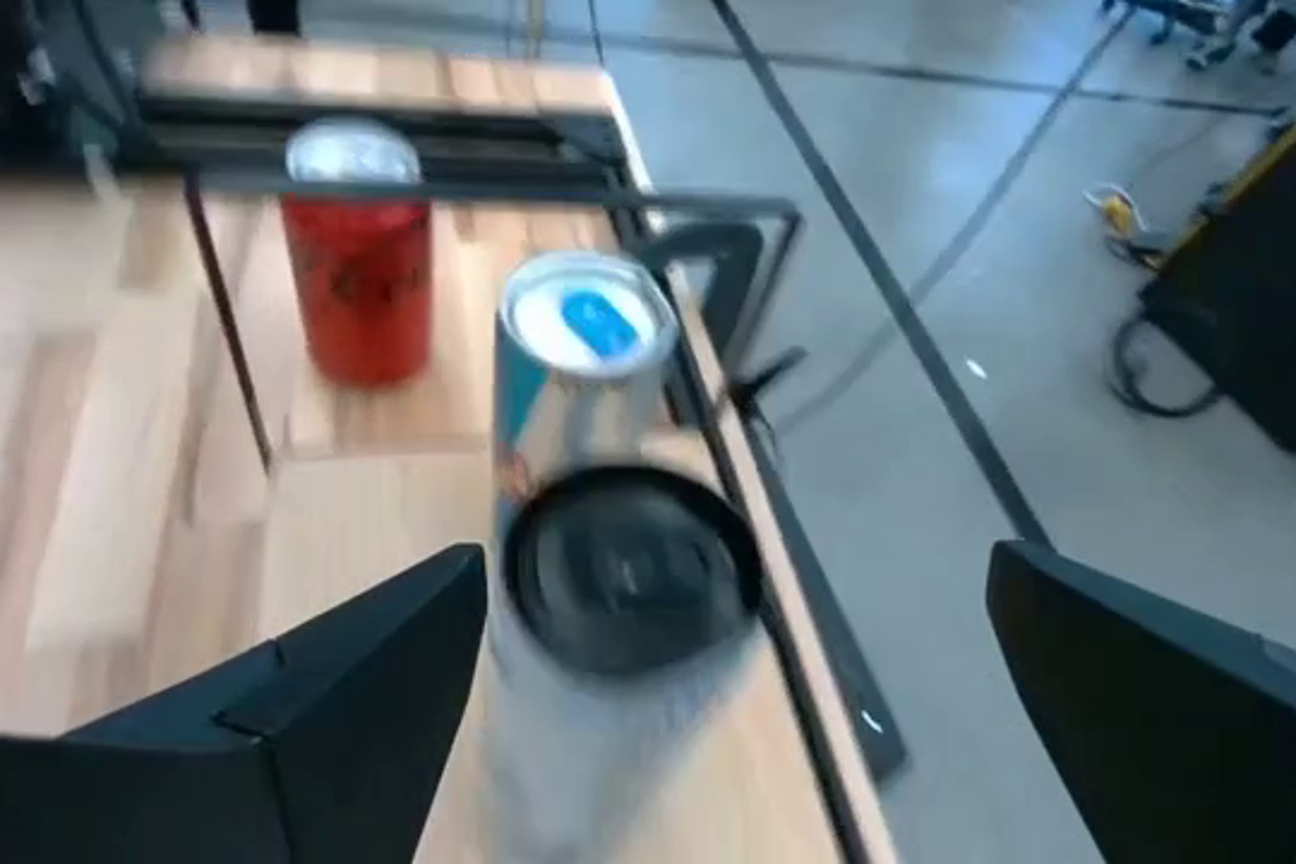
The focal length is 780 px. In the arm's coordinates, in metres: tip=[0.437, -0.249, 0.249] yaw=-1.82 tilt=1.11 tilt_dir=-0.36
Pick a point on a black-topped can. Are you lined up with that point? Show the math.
Black-topped can: pixel (622, 622)
Where the gripper would land if lowered straight down: (670, 711)
Error right in the picture ≈ -0.010 m
Error up in the picture ≈ 0.015 m
Picture right, in the arm's axes = (cos(yaw), sin(yaw)) = (cos(-1.82), sin(-1.82)) = (-0.247, -0.969)
Picture up, in the arm's axes = (-sin(yaw), cos(yaw)) = (0.969, -0.247)
Move = error right × picture right + error up × picture up = -0.010 × (-0.247, -0.969) + 0.015 × (0.969, -0.247) = (0.017, 0.006) m
New position = tip + move = (0.437, -0.249) + (0.017, 0.006) = (0.454, -0.243) m
Length of the move = √(0.017² + 0.006²) = 0.018 m
Lined up (within 0.02 m)? 0.018 < 0.02, so yes
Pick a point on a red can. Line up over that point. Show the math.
Red can: pixel (361, 248)
Where the gripper would land if lowered straight down: (670, 711)
Error right in the picture ≈ -0.122 m
Error up in the picture ≈ 0.228 m
Picture right, in the arm's axes = (cos(yaw), sin(yaw)) = (cos(-1.82), sin(-1.82)) = (-0.247, -0.969)
Picture up, in the arm's axes = (-sin(yaw), cos(yaw)) = (0.969, -0.247)
Move = error right × picture right + error up × picture up = -0.122 × (-0.247, -0.969) + 0.228 × (0.969, -0.247) = (0.251, 0.062) m
New position = tip + move = (0.437, -0.249) + (0.251, 0.062) = (0.688, -0.187) m
Length of the move = √(0.251² + 0.062²) = 0.259 m
Lined up already (within 0.02 m)? 0.259 ≥ 0.02, so no
